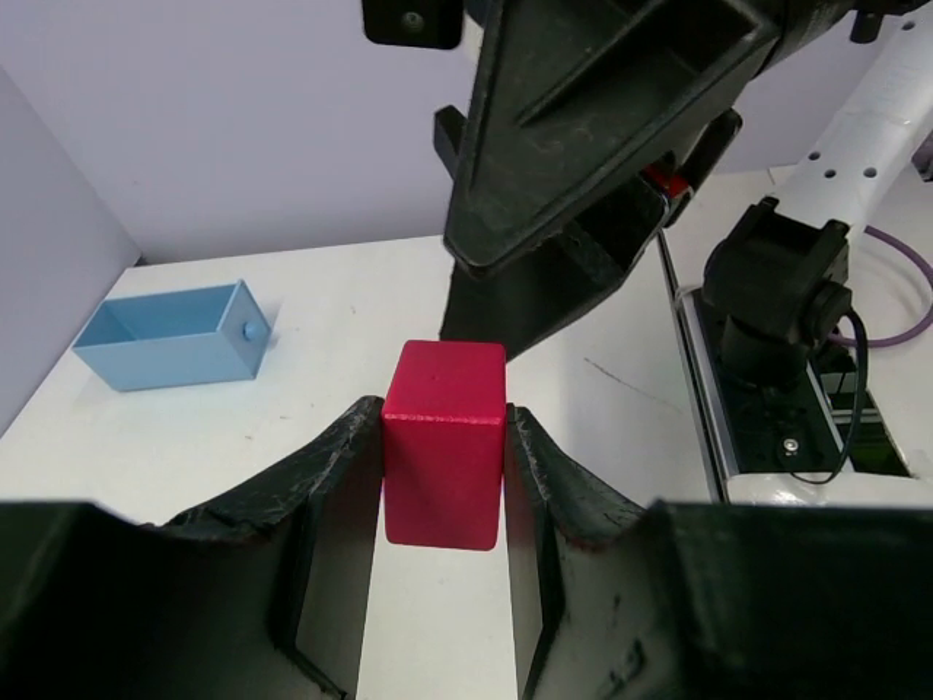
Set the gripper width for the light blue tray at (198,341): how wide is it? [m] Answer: About 0.100 meters
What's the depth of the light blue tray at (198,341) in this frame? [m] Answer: About 0.549 meters
